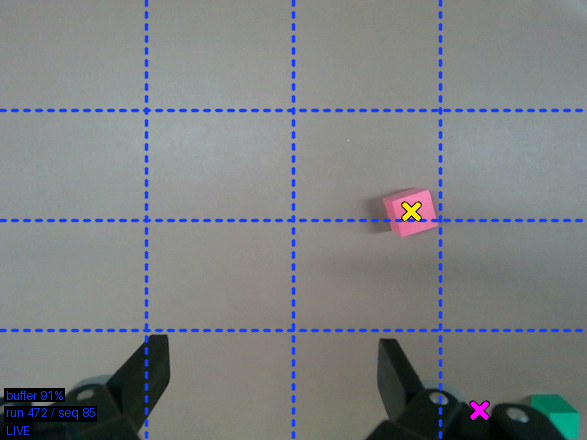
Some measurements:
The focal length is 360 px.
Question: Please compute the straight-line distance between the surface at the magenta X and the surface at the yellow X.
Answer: 0.420 metres.

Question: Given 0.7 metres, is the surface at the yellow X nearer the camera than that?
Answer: Yep.

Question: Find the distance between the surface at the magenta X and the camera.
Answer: 0.660 metres.

